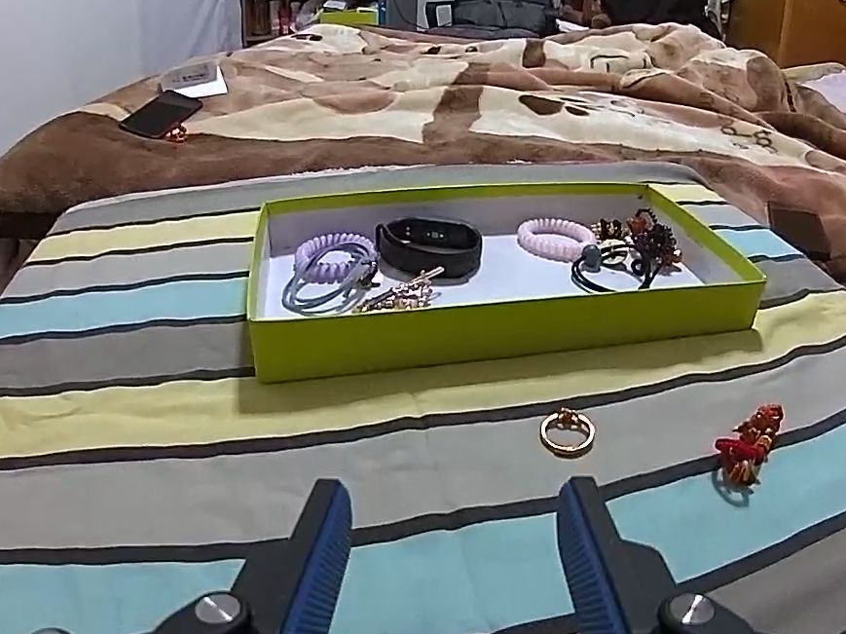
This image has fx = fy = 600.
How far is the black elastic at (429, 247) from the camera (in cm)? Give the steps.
Real size ≈ 6.4 cm
Edges: (376, 242), (481, 253)
Size in pixels = √((481 − 376)² + (253 − 242)²) = 106 px
Distance = focal length × real size / size in pixels = 600 × 6.4 / 106 = 36.2 cm
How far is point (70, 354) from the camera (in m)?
0.278
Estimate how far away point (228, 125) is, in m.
0.834
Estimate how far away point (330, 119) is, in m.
0.861
